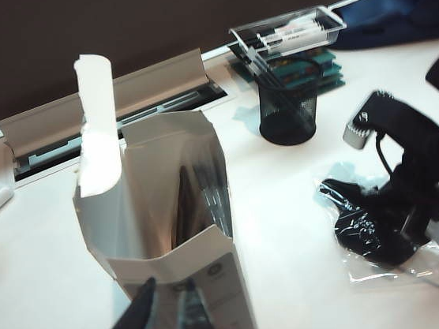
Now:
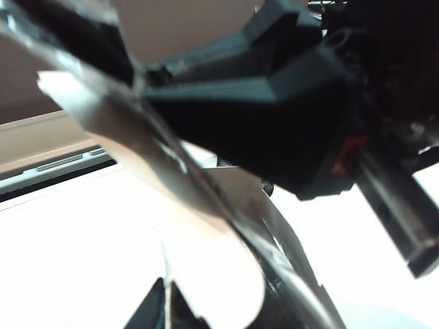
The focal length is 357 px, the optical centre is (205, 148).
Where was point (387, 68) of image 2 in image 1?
moved
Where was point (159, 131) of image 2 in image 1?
moved
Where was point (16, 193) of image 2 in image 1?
hidden
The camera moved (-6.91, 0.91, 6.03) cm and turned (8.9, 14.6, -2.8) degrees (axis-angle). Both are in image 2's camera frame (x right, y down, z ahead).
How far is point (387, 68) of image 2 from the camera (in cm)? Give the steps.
In image 1: it moved, so can't triangulate
Estimated depth ≈ 12.9 cm
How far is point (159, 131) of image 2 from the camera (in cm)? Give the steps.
In image 1: it moved, so can't triangulate
Estimated depth ≈ 12.6 cm
